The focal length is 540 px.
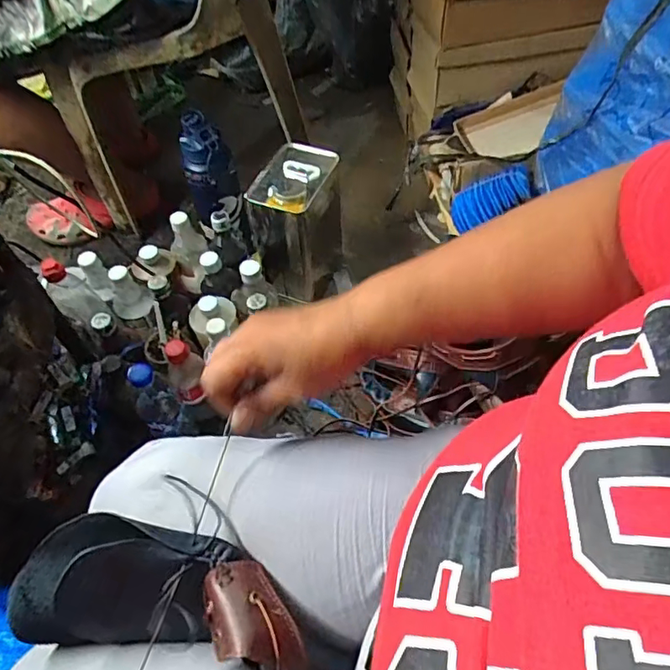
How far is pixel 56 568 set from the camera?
343 millimetres

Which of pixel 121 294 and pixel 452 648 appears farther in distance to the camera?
pixel 121 294

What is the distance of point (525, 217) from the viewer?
1.079 ft

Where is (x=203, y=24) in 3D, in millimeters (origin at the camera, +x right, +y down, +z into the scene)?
(-206, -485, 845)

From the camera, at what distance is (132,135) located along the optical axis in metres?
1.151

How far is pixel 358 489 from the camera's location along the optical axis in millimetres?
362

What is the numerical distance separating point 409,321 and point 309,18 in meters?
1.237

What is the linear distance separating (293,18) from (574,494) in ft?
4.856

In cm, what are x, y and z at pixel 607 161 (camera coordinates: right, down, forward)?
(33.1, -21.1, 65.6)

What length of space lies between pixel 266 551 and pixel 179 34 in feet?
2.559

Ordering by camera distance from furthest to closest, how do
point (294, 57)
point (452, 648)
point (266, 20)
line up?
point (294, 57) → point (266, 20) → point (452, 648)

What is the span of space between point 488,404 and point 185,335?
0.481 m

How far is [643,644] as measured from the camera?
0.450 ft

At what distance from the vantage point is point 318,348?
0.366 m

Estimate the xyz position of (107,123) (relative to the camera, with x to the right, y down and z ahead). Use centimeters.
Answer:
(-46.1, -43.1, 109.7)

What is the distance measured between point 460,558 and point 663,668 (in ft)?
0.321

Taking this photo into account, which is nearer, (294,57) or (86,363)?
(86,363)

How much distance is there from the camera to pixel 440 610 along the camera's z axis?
0.218 meters

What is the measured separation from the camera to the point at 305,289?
3.460ft

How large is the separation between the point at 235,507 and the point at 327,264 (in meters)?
0.729

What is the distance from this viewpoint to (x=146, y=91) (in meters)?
1.436

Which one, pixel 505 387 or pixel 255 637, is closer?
pixel 255 637

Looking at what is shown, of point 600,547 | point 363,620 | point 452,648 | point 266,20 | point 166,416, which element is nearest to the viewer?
point 600,547
